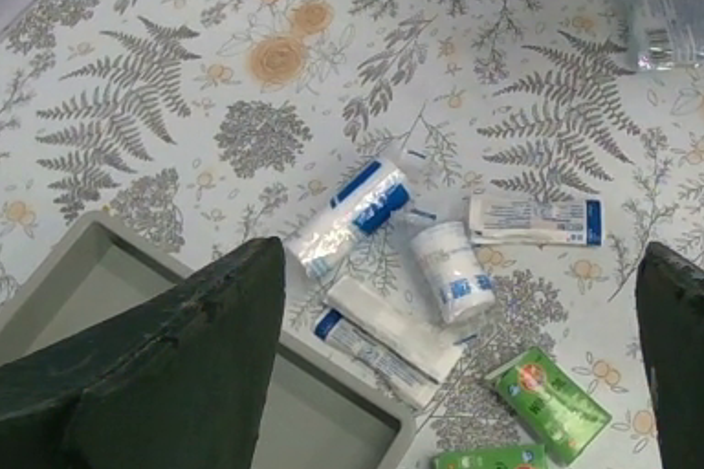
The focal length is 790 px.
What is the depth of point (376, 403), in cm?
42.2
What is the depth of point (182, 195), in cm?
50.5
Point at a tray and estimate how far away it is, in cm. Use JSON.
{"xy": [334, 435], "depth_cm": 44.1}
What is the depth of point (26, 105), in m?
0.535
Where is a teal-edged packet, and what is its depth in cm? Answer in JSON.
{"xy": [545, 398], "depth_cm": 42.8}
